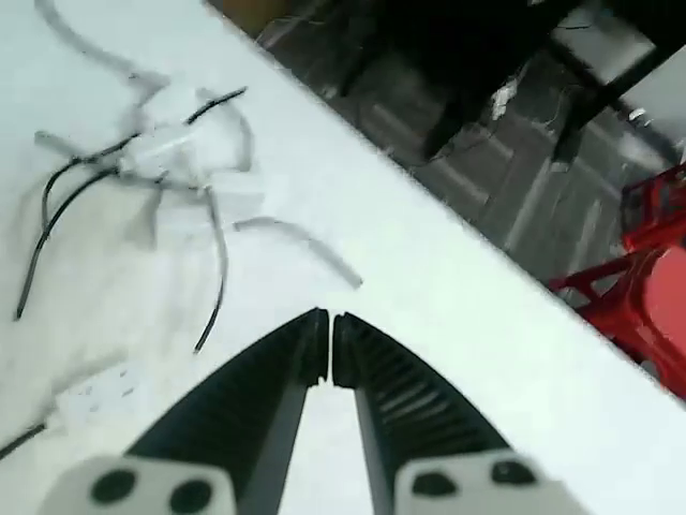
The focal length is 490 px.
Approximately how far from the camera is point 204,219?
0.43 meters

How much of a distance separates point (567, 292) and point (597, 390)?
1.16 metres

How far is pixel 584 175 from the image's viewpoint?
6.303 feet

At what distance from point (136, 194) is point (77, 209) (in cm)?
4.7

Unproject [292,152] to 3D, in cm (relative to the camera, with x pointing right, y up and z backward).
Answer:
(-4.6, 10.0, -50.0)

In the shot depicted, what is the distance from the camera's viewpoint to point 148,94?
1.527 feet

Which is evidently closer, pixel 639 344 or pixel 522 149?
pixel 639 344

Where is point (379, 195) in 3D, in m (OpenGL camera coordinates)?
(0.046, 0.058, -0.520)

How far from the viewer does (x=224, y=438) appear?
87 millimetres

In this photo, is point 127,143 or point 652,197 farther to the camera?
point 652,197

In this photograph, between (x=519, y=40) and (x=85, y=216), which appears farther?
(x=519, y=40)

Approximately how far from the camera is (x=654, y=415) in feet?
1.76

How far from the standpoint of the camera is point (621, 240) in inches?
71.61

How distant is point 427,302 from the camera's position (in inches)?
19.04

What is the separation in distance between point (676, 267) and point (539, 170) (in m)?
0.68

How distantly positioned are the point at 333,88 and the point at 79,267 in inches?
53.11

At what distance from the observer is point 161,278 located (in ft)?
1.29

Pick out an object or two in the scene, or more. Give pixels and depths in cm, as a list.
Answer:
- table (450, 290): 50.1 cm
- red chair (643, 290): 117.4 cm
